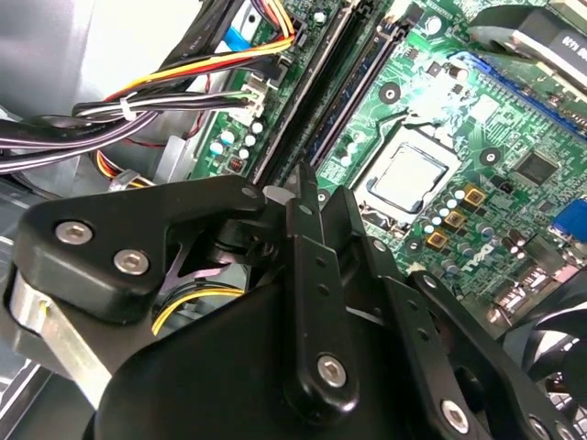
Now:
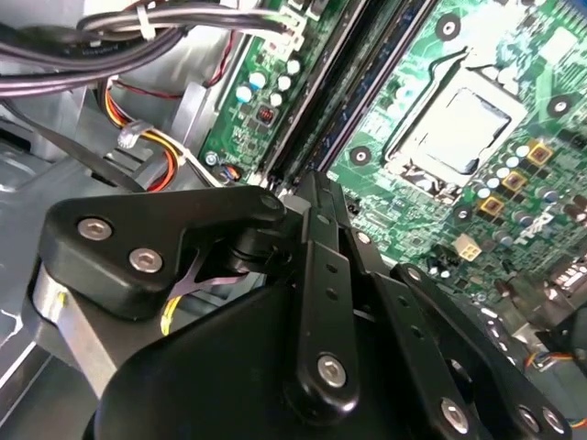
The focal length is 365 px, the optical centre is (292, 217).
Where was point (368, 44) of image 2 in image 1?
[322, 106]
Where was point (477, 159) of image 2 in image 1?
[421, 201]
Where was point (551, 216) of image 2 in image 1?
[492, 247]
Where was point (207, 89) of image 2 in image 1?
[186, 140]
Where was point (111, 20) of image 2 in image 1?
[98, 110]
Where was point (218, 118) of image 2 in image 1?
[197, 164]
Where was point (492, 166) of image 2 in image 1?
[436, 205]
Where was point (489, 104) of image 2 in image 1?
[428, 155]
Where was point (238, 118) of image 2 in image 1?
[214, 166]
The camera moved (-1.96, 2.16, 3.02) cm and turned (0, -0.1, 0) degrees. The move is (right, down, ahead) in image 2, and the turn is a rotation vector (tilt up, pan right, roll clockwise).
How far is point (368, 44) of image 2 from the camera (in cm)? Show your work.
In image 1: (322, 106)
Lens distortion: small
With the camera's turn undone = (322, 106) rotated by (0, 0.1, 0) degrees = (323, 106)
Disparity in y = 106 − 44 = 62 px
Pixels from centre = 106 − 217 = -111 px
Depth = (focal length × move down − pixels from centre × move ahead) / disparity = (365 × 2.16 − (-111) × 3.02) / 62 = (788.4 − (-335.22)) / 62 = 1123.62 / 62 = 18.1 cm
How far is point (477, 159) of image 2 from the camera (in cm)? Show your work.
In image 1: (421, 201)
Lens distortion: small
With the camera's turn undone = (421, 201) rotated by (0, 0.1, 0) degrees = (422, 201)
Disparity in x = 422 − 477 = -55 px
Pixels from centre = 422 − 292 = 130 px
Depth = (focal length × move right − pixels from centre × move ahead) / disparity = (365 × (-1.96) − 130 × 3.02) / (-55) = (-715.4 − 392.6) / (-55) = -1108 / (-55) = 20.1 cm
